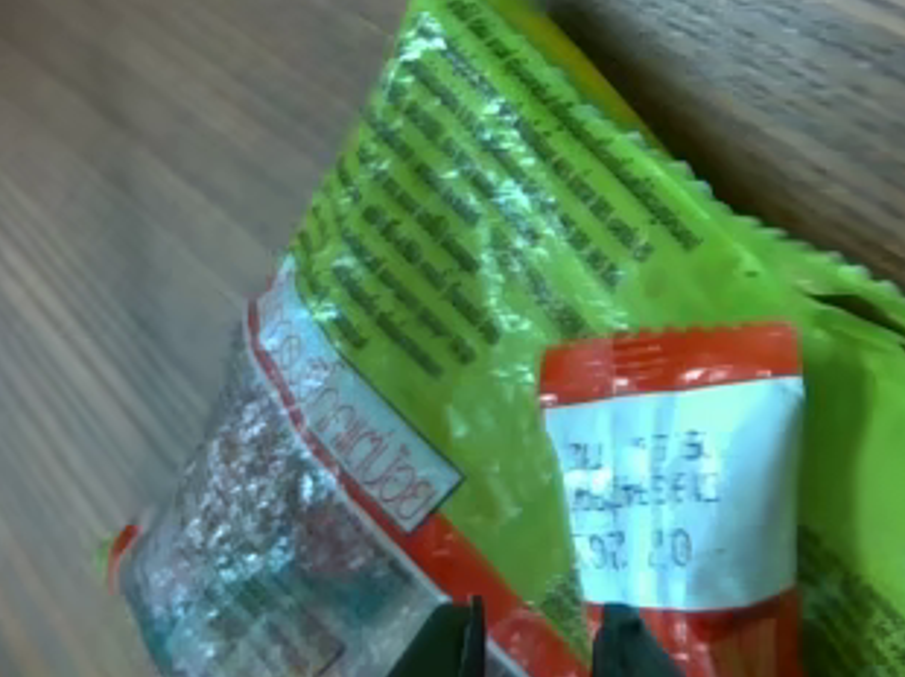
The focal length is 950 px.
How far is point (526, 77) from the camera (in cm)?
12.7
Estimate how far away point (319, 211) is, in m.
0.15
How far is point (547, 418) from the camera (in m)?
0.12
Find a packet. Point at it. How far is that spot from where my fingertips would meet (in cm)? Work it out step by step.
Where the fingertips would meet: at (534, 648), depth: about 9.5 cm
Packet: at (672, 404), depth: about 11.2 cm
Forward = object depth - fingertip depth = 11.2 - 9.5 = 1.7 cm
Right of the fingertips: about 1.6 cm
Down from the fingertips: about -2.3 cm
Straight-line distance = sqrt(forward^2 + right^2 + down^2) = sqrt(1.7^2 + 1.6^2 + (-2.3)^2) = 3.3 cm
